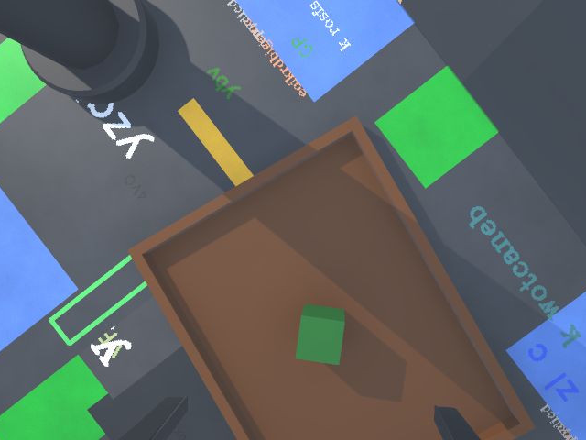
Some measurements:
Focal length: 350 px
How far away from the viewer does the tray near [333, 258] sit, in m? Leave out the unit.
0.252
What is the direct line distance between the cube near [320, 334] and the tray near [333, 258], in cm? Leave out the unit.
5.4
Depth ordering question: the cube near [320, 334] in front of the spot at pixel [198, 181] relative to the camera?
Yes
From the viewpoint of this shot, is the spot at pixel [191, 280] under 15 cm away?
No
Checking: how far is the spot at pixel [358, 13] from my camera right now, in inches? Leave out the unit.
9.8
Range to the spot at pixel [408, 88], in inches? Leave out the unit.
9.6
